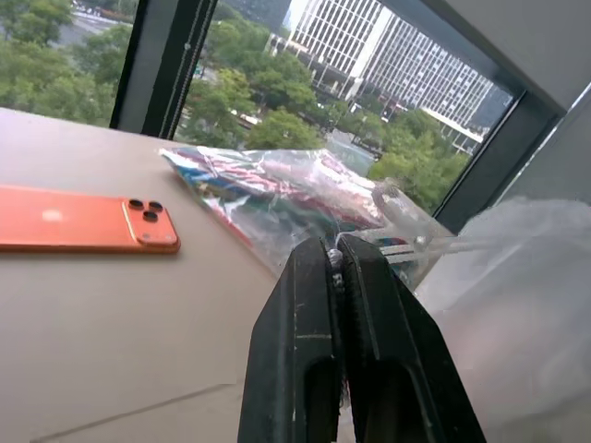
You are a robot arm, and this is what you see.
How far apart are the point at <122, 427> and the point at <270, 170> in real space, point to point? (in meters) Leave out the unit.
0.378
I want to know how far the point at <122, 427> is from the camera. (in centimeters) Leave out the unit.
18.8
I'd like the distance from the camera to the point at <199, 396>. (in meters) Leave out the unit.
0.219
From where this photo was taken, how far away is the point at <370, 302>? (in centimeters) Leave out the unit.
6.7
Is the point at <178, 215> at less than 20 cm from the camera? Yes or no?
No.
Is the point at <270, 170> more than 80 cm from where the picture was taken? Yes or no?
No.
